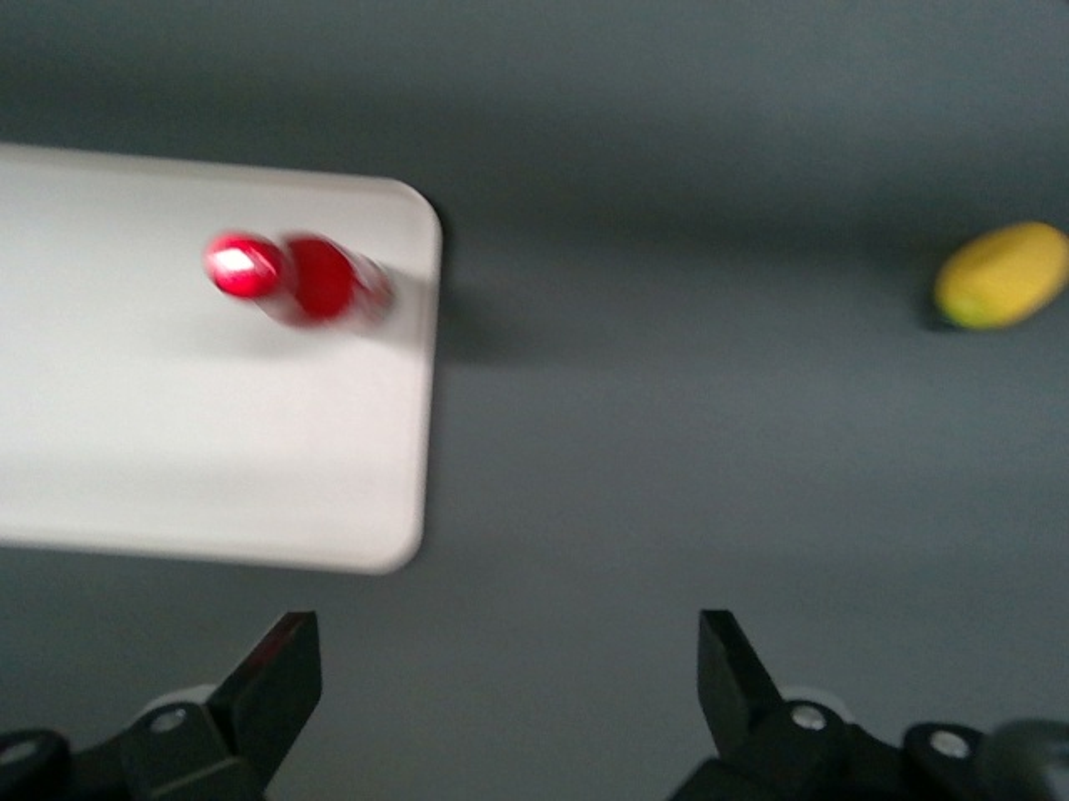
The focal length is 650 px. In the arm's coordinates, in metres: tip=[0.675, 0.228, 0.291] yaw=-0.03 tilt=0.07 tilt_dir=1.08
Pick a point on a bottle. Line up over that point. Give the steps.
Bottle: at (299, 276)
Where the gripper would land: (517, 449)
Gap right in the image ≈ -0.099 m
Gap up in the image ≈ 0.104 m
Image right, in the arm's axes = (cos(yaw), sin(yaw)) = (cos(-0.03), sin(-0.03)) = (1.000, -0.030)
Image up, in the arm's axes = (-sin(yaw), cos(yaw)) = (0.030, 1.000)
Move = gap right × image right + gap up × image up = -0.099 × (1.000, -0.030) + 0.104 × (0.030, 1.000) = (-0.096, 0.107) m
Goal = tip + move = (0.675, 0.228) + (-0.096, 0.107) = (0.579, 0.335) m
Distance to move = √((-0.096)² + 0.107²) = 0.144 m
Lined up already (within 0.02 m)? 0.144 ≥ 0.02, so no
